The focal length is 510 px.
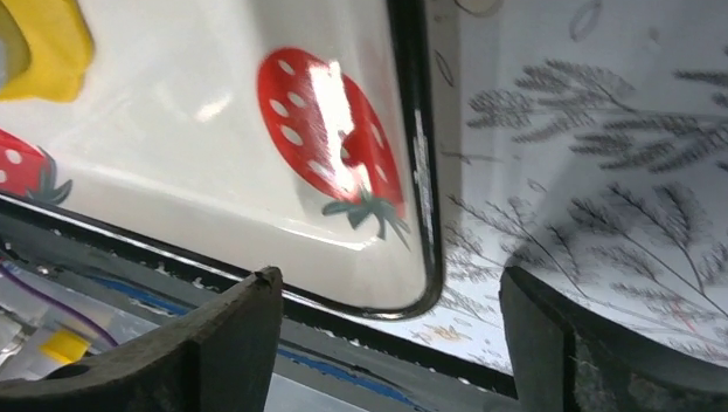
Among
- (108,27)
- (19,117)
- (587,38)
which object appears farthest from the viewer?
(19,117)

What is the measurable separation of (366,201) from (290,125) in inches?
1.19

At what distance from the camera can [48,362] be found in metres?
0.79

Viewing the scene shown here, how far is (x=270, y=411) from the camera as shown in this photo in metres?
0.56

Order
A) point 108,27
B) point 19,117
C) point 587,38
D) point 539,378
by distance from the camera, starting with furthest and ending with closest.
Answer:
1. point 19,117
2. point 108,27
3. point 539,378
4. point 587,38

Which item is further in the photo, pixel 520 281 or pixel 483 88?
pixel 520 281

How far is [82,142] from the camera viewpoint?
198mm

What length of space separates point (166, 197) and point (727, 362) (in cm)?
19.9

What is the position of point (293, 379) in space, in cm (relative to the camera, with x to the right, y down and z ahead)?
(-5.1, 12.6, 36.9)

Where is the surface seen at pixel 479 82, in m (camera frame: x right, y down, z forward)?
(0.023, -0.025, 0.100)

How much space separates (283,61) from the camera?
0.374 ft

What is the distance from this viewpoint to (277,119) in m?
0.13

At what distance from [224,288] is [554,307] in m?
0.21

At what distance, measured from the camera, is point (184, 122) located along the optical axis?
0.15m

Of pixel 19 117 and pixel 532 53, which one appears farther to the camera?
pixel 19 117

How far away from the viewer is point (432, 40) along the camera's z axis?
0.320 feet

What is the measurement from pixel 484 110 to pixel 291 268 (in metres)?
0.10

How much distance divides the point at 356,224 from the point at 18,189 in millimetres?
180

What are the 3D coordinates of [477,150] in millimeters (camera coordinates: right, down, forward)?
(26, -13, 115)

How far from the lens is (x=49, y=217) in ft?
1.05

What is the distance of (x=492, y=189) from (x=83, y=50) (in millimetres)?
116

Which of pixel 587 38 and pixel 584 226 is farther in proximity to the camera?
pixel 584 226

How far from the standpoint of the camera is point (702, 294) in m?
0.12
